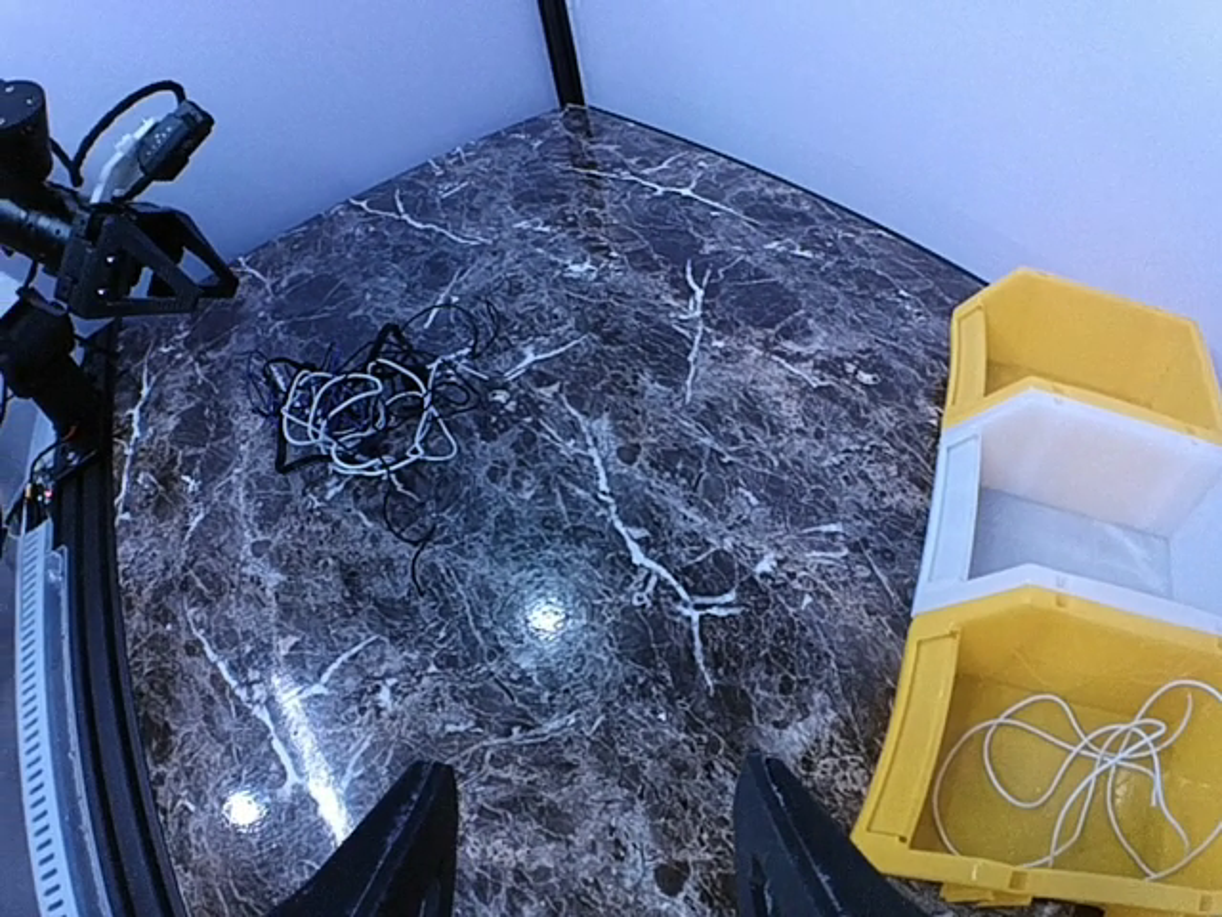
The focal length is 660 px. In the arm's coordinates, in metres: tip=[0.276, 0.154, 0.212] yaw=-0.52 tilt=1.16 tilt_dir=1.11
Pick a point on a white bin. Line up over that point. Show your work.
White bin: pixel (1062, 495)
Spot straight below the gripper: (657, 881)
Offset right in the picture ≈ 0.251 m
Offset up in the picture ≈ 0.169 m
Picture right, in the arm's axes = (cos(yaw), sin(yaw)) = (cos(-0.52), sin(-0.52)) = (0.868, -0.497)
Picture up, in the arm's axes = (-sin(yaw), cos(yaw)) = (0.497, 0.868)
Move = offset right * picture right + offset up * picture up = 0.251 * (0.868, -0.497) + 0.169 * (0.497, 0.868) = (0.302, 0.022) m
Goal = tip + move = (0.276, 0.154) + (0.302, 0.022) = (0.578, 0.176) m
Length of the move = sqrt(0.302^2 + 0.022^2) = 0.303 m
Lined up to begin with (within 0.02 m)? 0.303 >= 0.02, so no
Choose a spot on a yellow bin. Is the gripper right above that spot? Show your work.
Yellow bin: pixel (986, 654)
Spot straight below the gripper: (657, 881)
Offset right in the picture ≈ 0.160 m
Offset up in the picture ≈ 0.079 m
Picture right, in the arm's axes = (cos(yaw), sin(yaw)) = (cos(-0.52), sin(-0.52)) = (0.868, -0.497)
Picture up, in the arm's axes = (-sin(yaw), cos(yaw)) = (0.497, 0.868)
Move = offset right * picture right + offset up * picture up = 0.160 * (0.868, -0.497) + 0.079 * (0.497, 0.868) = (0.178, -0.011) m
Goal = tip + move = (0.276, 0.154) + (0.178, -0.011) = (0.454, 0.143) m
Length of the move = sqrt(0.178^2 + (-0.011)^2) = 0.178 m
Lined up (within 0.02 m)? 0.178 >= 0.02, so no
